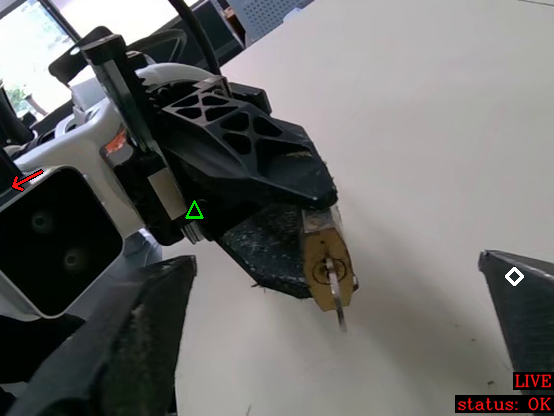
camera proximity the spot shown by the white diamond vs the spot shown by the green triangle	spot shown by the white diamond
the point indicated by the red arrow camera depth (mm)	136
